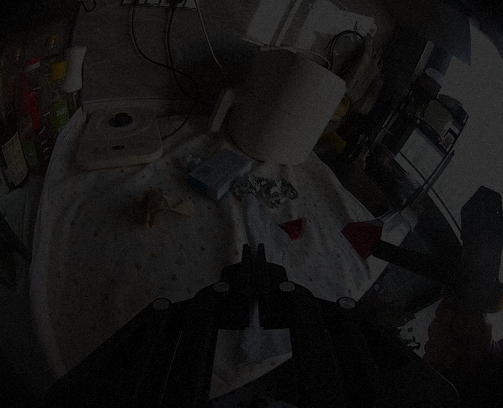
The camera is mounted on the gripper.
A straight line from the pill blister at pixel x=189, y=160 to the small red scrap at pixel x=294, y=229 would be 21.5cm long.
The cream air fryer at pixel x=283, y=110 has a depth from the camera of 34.6cm.
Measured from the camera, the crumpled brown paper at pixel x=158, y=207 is 20.2cm away.
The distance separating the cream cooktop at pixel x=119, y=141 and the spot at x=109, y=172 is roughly 6.9cm.
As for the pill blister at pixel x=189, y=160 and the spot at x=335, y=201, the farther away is the spot at x=335, y=201.
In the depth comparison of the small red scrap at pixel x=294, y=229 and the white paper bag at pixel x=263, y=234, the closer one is the white paper bag.
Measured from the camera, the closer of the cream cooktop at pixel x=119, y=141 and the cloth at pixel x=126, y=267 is the cloth.
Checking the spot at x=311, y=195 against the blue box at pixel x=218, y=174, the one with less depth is the blue box at pixel x=218, y=174.
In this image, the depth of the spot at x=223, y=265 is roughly 23.5cm.
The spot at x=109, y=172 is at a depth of 25.5cm.
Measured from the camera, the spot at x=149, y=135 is 32.4cm away.
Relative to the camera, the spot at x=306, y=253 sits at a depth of 30.0cm.
